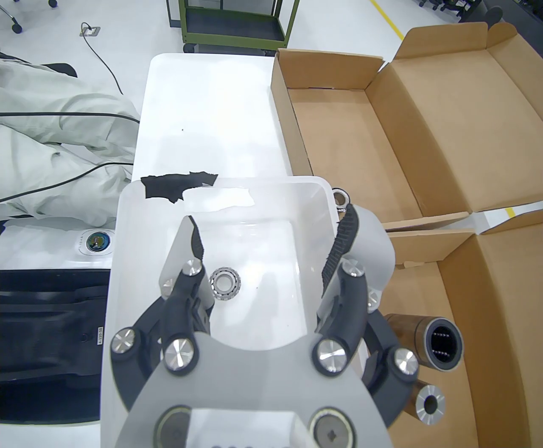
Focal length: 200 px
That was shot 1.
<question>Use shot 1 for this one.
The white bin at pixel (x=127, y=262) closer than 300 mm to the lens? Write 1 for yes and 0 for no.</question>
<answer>1</answer>
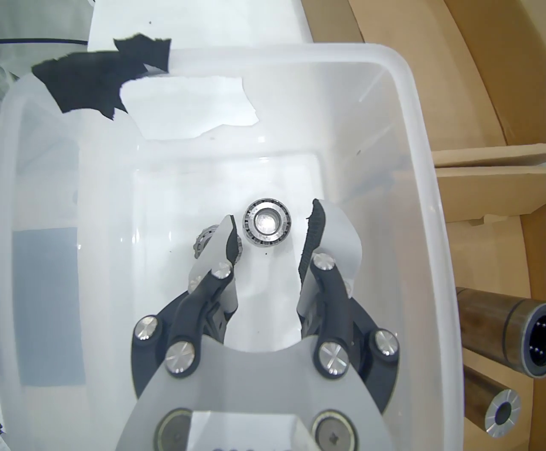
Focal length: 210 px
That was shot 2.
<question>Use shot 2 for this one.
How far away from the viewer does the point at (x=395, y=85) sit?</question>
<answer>approx. 94 mm</answer>
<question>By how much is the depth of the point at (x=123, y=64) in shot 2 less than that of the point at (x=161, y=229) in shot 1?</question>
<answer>169 mm</answer>
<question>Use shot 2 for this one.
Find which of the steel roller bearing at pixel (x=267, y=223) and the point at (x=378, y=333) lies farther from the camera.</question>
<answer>the steel roller bearing at pixel (x=267, y=223)</answer>
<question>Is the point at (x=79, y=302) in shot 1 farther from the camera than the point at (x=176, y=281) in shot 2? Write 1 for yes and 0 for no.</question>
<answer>1</answer>
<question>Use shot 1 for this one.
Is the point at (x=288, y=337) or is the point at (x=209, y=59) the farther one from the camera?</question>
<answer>the point at (x=209, y=59)</answer>
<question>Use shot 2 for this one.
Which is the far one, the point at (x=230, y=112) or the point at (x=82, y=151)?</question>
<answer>the point at (x=82, y=151)</answer>
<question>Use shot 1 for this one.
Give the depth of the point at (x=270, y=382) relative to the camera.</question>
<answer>approx. 51 mm</answer>
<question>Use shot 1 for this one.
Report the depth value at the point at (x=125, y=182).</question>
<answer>approx. 476 mm</answer>
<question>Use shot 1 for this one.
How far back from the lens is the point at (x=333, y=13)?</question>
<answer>approx. 1596 mm</answer>
